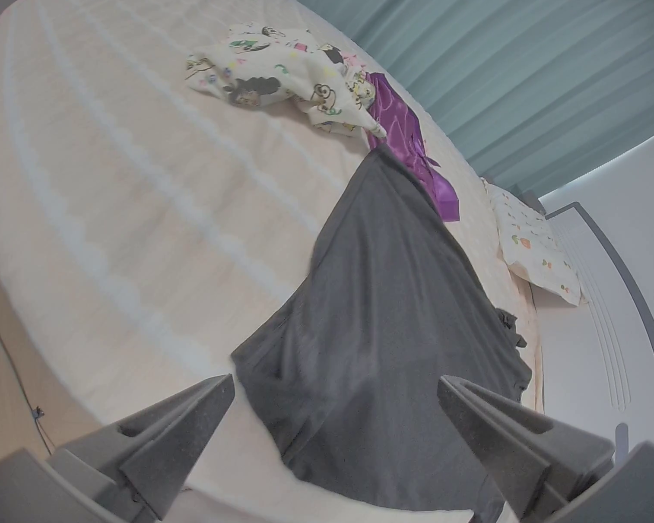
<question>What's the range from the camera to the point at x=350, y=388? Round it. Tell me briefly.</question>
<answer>The point at x=350, y=388 sits about 16 centimetres away.</answer>
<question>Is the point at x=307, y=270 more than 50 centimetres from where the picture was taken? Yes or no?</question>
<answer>No.</answer>
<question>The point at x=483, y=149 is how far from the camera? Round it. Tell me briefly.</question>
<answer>Around 122 centimetres.</answer>
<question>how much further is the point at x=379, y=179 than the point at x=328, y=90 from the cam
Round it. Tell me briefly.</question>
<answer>Estimated 7 centimetres.</answer>
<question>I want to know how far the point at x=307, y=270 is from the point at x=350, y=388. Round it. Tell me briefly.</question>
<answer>That's roughly 10 centimetres.</answer>
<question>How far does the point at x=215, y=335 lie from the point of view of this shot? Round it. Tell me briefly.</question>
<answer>13 centimetres, roughly.</answer>
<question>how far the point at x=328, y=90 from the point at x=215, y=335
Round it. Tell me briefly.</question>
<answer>Straight line: 28 centimetres.</answer>
